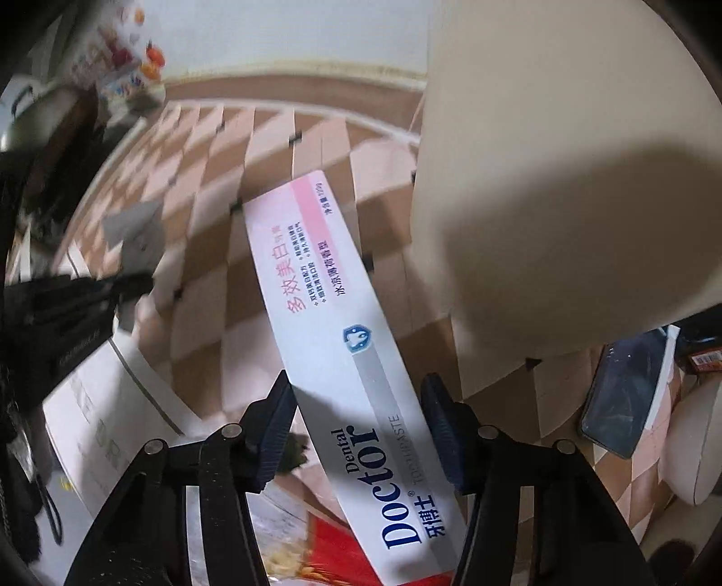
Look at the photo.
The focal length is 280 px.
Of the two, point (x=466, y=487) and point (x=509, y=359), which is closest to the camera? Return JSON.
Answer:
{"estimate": "point (x=466, y=487)"}
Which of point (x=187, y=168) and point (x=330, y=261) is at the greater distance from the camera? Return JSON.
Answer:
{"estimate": "point (x=187, y=168)"}
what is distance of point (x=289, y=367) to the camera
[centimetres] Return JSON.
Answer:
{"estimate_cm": 10.6}
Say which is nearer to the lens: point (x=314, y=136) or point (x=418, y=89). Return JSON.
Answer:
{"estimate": "point (x=418, y=89)"}
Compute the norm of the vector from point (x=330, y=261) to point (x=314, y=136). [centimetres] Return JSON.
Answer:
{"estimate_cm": 12.1}
